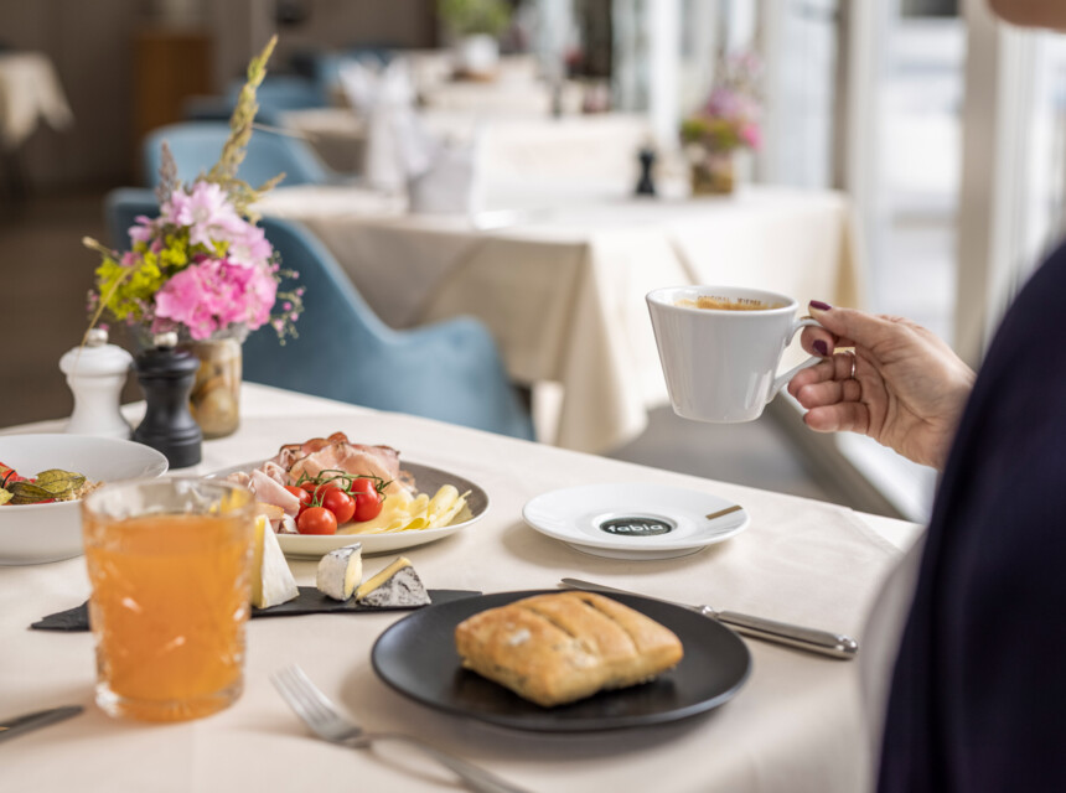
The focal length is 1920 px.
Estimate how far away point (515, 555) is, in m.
1.269
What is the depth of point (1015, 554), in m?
0.846
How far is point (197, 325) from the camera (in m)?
1.559
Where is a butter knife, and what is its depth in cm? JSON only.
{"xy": [750, 623], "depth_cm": 112.1}
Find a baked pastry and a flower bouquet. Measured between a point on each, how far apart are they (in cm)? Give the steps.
Baked pastry: at (564, 647), depth ≈ 99.1 cm
Flower bouquet: at (202, 269), depth ≈ 155.2 cm
Difference in the image plane ≈ 36.5 cm
Depth difference = 155.2 - 99.1 = 56.1 cm
Distance = √(difference in the image plane² + depth difference²) = √(36.5² + 56.1²) = 66.9 cm
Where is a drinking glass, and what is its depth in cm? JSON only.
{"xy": [169, 595], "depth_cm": 99.5}
